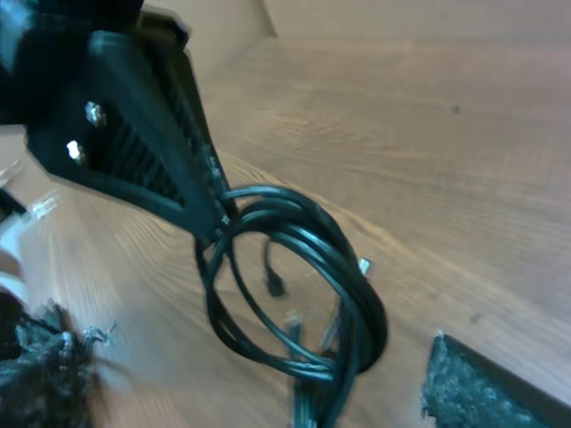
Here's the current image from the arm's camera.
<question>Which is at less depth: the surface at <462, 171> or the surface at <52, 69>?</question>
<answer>surface at <52, 69></answer>
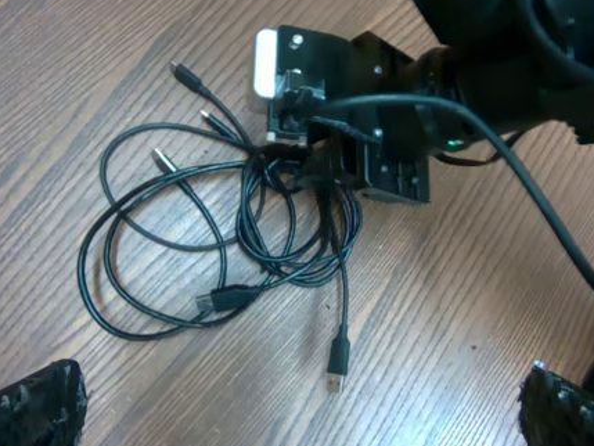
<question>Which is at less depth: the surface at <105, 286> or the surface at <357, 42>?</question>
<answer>surface at <357, 42></answer>
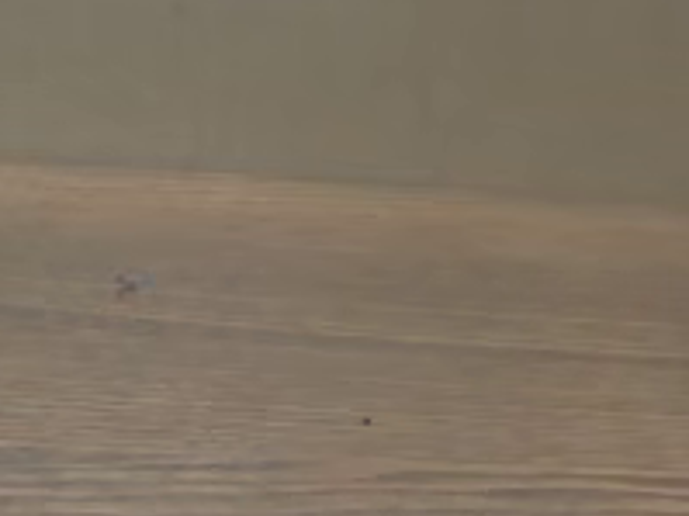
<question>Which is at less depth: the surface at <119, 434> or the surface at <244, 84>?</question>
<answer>surface at <119, 434></answer>
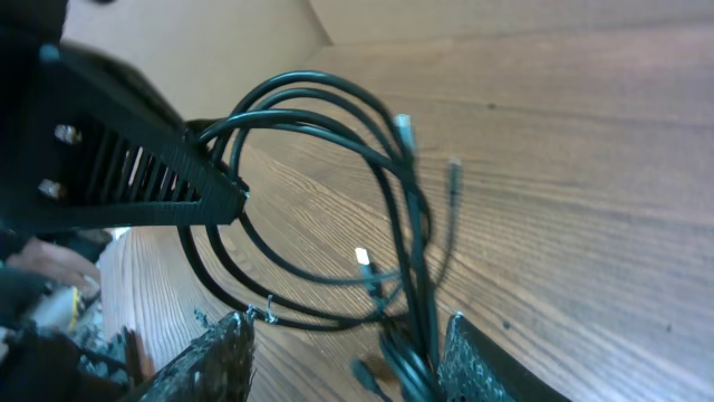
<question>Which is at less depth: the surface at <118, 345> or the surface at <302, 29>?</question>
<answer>surface at <118, 345></answer>
